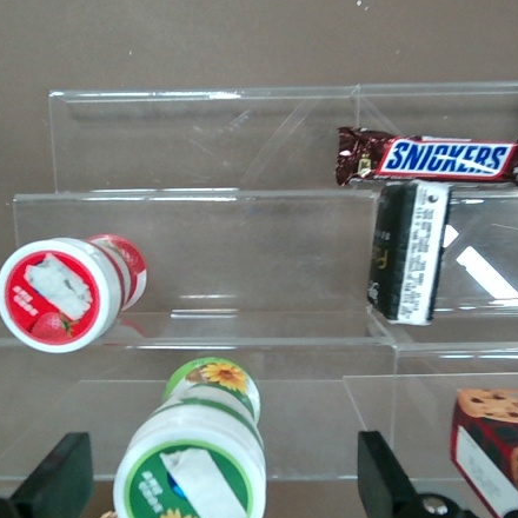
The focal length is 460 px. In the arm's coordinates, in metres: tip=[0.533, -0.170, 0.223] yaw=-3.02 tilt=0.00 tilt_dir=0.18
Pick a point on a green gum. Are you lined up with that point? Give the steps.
Green gum: at (194, 477)
Going straight down, the gripper lands at: (228, 425)
Gap right in the picture: about -0.012 m
Gap up in the picture: about -0.015 m
Picture right, in the arm's axes = (cos(yaw), sin(yaw)) = (cos(-3.02), sin(-3.02)) = (-0.993, -0.121)
Picture up, in the arm's axes = (-sin(yaw), cos(yaw)) = (0.121, -0.993)
Move = gap right * picture right + gap up * picture up = -0.012 * (-0.993, -0.121) + (-0.015) * (0.121, -0.993) = (0.010, 0.016) m
Goal = tip + move = (0.533, -0.170) + (0.010, 0.016) = (0.543, -0.154) m
Distance to move = sqrt(0.010^2 + 0.016^2) = 0.019 m
Lined up (within 0.02 m)? 0.019 < 0.02, so yes
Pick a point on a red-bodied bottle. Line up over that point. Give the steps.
Red-bodied bottle: at (67, 292)
Going straight down, the gripper lands at: (228, 425)
Gap right in the picture: about -0.078 m
Gap up in the picture: about 0.042 m
Picture right, in the arm's axes = (cos(yaw), sin(yaw)) = (cos(-3.02), sin(-3.02)) = (-0.993, -0.121)
Picture up, in the arm's axes = (-sin(yaw), cos(yaw)) = (0.121, -0.993)
Move = gap right * picture right + gap up * picture up = -0.078 * (-0.993, -0.121) + 0.042 * (0.121, -0.993) = (0.083, -0.032) m
Goal = tip + move = (0.533, -0.170) + (0.083, -0.032) = (0.616, -0.202) m
Distance to move = sqrt(0.083^2 + (-0.032)^2) = 0.089 m
Lined up before the move (within 0.02 m)? 0.089 >= 0.02, so no
